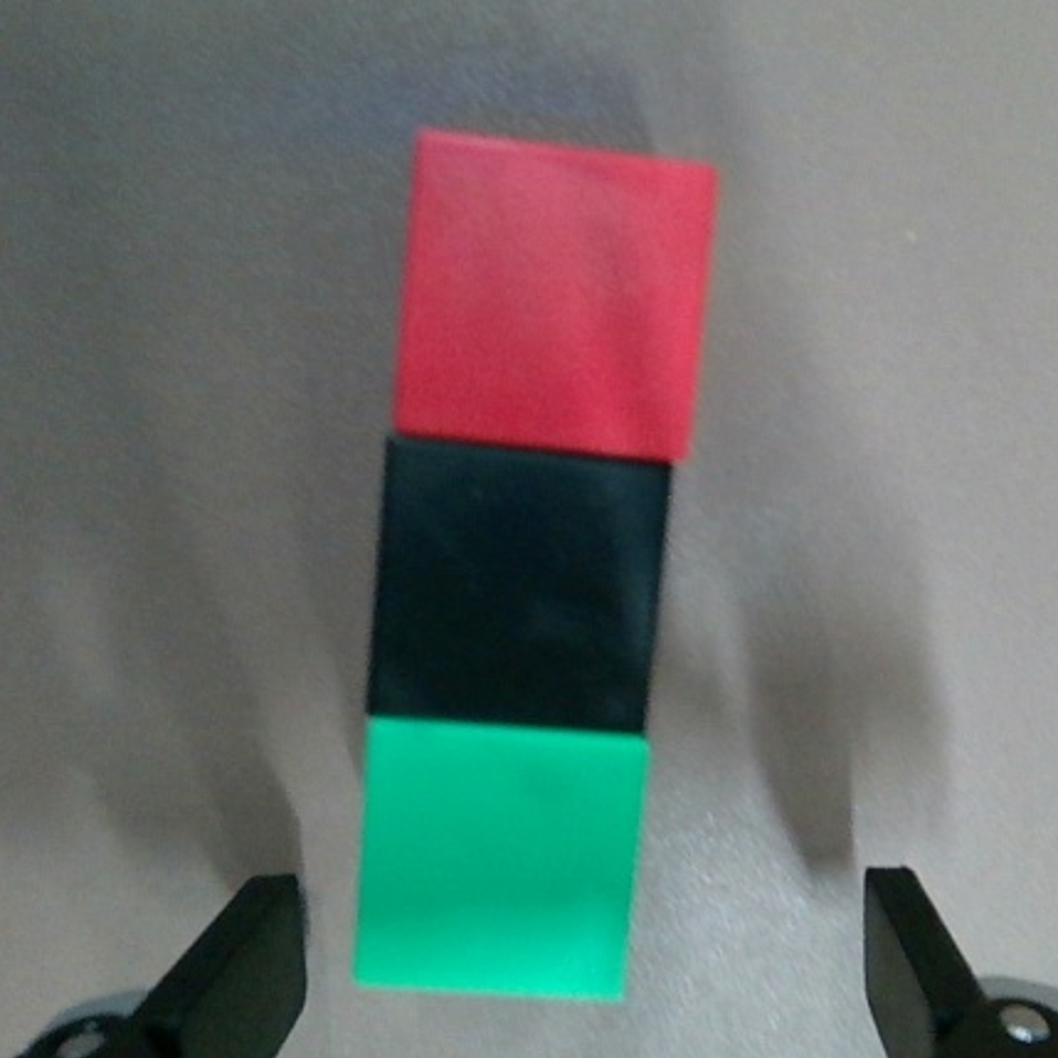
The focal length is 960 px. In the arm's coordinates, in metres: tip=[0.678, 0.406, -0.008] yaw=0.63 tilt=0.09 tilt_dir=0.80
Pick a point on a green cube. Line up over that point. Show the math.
Green cube: at (501, 861)
Spot straight below the gripper: (584, 886)
Offset right in the picture ≈ -0.012 m
Offset up in the picture ≈ 0.023 m
Picture right, in the arm's axes = (cos(yaw), sin(yaw)) = (cos(0.63), sin(0.63)) = (0.808, 0.589)
Picture up, in the arm's axes = (-sin(yaw), cos(yaw)) = (-0.589, 0.808)
Move = offset right × picture right + offset up × picture up = -0.012 × (0.808, 0.589) + 0.023 × (-0.589, 0.808) = (-0.023, 0.012) m
New position = tip + move = (0.678, 0.406) + (-0.023, 0.012) = (0.655, 0.418) m
Distance to move = √((-0.023)² + 0.012²) = 0.026 m
Lined up before the move (within 0.02 m)? 0.026 ≥ 0.02, so no
